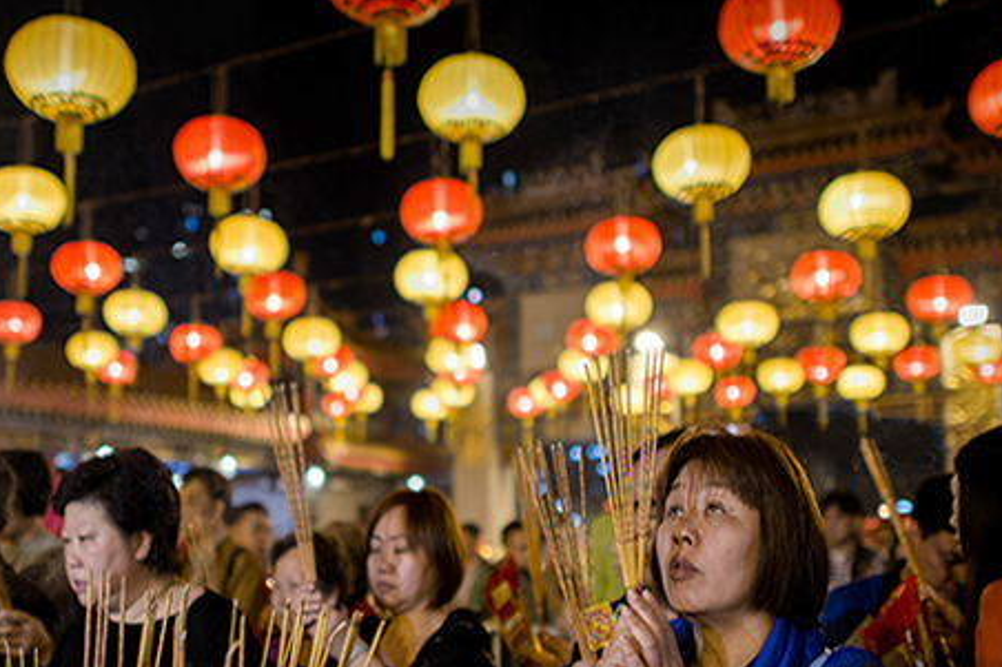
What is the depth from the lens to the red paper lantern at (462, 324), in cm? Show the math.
Edge pixels: (430, 323), (487, 322)
Real size across the line of sight ≈ 28.6 cm
Size in pixels = √((487 - 430)² + (323 - 322)²) = 57 px
Focal length ≈ 950 px
Distance from the camera = focal length × real size / size in pixels = 950 × 28.6 / 57 = 476.7 cm
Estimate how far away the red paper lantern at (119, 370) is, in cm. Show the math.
Edge pixels: (103, 384), (134, 354)
Real size across the line of sight ≈ 23.6 cm
Size in pixels = √((134 - 103)² + (384 - 354)²) = 43 px
Distance from the camera = focal length × real size / size in pixels = 950 × 23.6 / 43 = 521.4 cm
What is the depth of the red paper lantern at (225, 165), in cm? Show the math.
Edge pixels: (193, 118), (246, 189)
Real size across the line of sight ≈ 27.2 cm
Size in pixels = √((246 - 193)² + (189 - 118)²) = 89 px
Distance from the camera = focal length × real size / size in pixels = 950 × 27.2 / 89 = 290.3 cm
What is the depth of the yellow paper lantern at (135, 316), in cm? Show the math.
Edge pixels: (114, 291), (157, 334)
Real size across the line of sight ≈ 27.5 cm
Size in pixels = √((157 - 114)² + (334 - 291)²) = 61 px
Distance from the camera = focal length × real size / size in pixels = 950 × 27.5 / 61 = 428.3 cm
